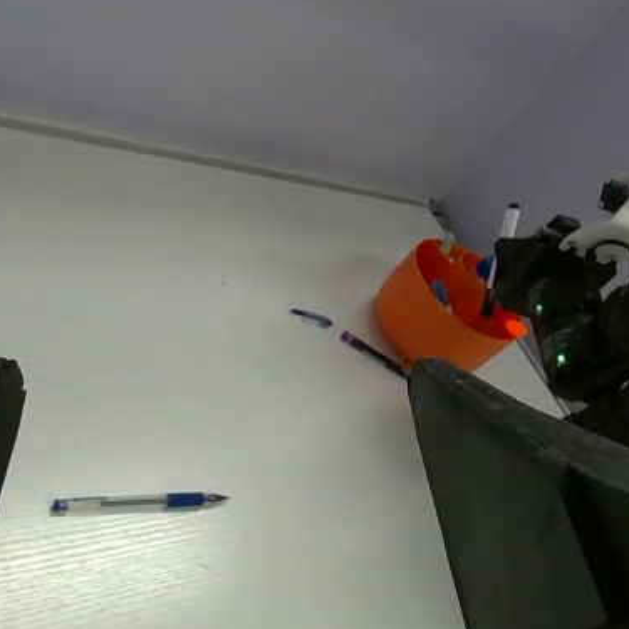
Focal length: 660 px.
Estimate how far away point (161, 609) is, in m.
0.434
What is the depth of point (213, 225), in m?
0.736
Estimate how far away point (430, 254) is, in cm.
75.8
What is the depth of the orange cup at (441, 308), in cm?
71.1
